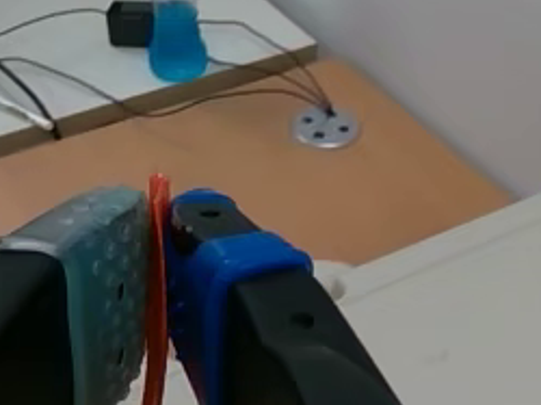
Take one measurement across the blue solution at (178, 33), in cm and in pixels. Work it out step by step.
True size ≈ 9.1 cm
Edges: (178, 1), (178, 81)
Size in the image = 81 - 1 = 80 px
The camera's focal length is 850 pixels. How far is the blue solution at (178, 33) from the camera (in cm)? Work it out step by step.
Depth = focal length · true size / size in the image = 850 · 9.1 / 80 = 96.7 cm
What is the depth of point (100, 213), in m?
0.11
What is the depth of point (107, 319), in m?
0.11
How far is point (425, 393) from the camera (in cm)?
40.6
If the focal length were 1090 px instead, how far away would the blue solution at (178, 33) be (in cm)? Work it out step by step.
Depth = focal length · true size / size in the image = 1090 · 9.1 / 80 = 124.0 cm
